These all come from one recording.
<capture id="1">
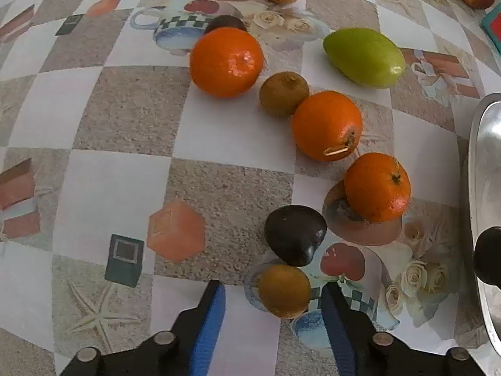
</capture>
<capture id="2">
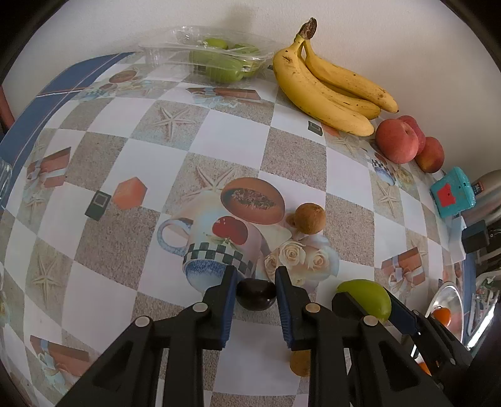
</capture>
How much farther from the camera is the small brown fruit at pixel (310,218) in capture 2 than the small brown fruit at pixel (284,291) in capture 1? 2.5 cm
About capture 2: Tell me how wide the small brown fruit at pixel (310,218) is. roughly 2.6 cm
